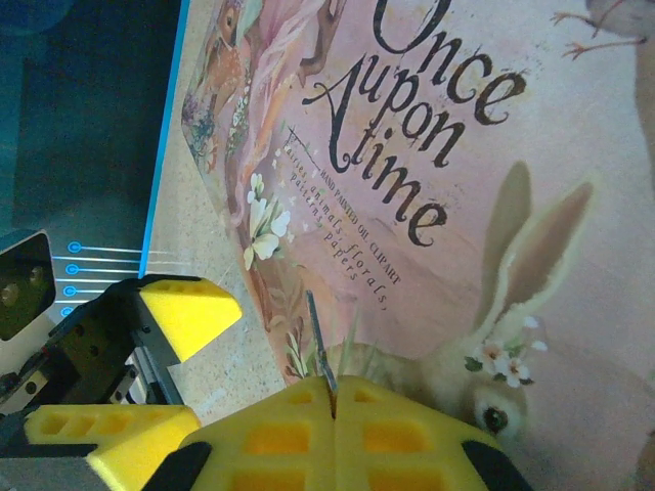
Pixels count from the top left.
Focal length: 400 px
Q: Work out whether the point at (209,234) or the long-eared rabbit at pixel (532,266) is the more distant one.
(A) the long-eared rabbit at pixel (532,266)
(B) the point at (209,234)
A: B
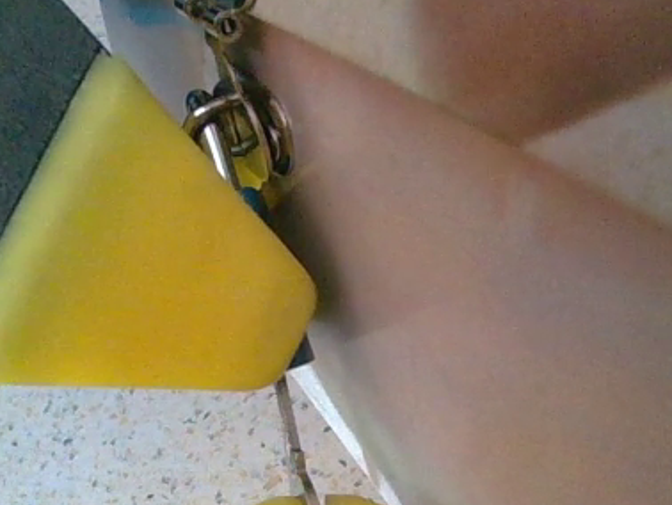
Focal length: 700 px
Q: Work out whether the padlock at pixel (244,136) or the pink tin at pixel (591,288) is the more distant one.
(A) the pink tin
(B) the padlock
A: B
